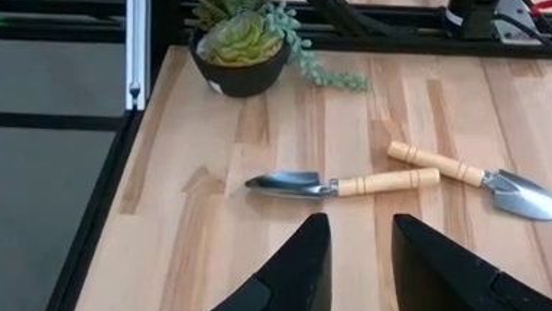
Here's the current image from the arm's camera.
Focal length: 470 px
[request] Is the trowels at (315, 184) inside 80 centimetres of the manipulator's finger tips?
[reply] Yes.
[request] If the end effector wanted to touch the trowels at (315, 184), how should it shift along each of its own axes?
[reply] Left 2.0 centimetres, down 11.4 centimetres, forward 29.1 centimetres.
